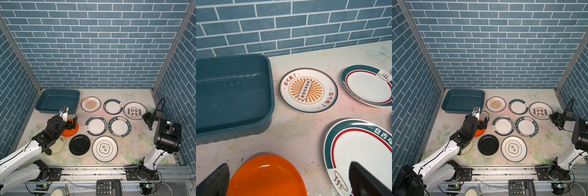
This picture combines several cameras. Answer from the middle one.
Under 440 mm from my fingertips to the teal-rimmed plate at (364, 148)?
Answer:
Yes
